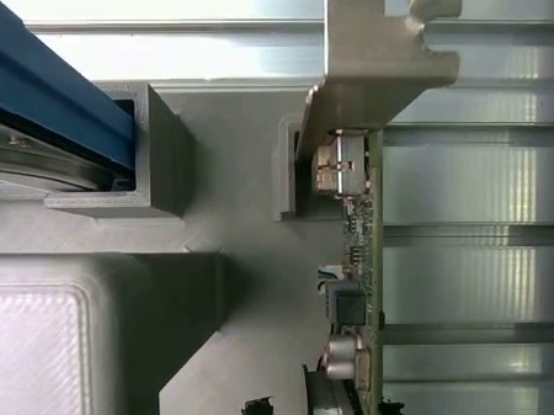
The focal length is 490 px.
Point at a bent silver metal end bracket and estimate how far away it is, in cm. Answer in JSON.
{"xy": [381, 65], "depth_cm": 6.8}
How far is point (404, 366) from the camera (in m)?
0.198
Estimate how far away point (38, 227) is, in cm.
18.8
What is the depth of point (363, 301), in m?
0.120
